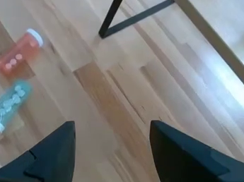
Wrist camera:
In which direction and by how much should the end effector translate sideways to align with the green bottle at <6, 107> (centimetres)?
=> left 11.1
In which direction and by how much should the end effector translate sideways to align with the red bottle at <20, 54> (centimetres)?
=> left 10.9
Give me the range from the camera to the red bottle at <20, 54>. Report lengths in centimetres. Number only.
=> 30.0
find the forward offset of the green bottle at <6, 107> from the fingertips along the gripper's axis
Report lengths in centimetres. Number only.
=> 14.0
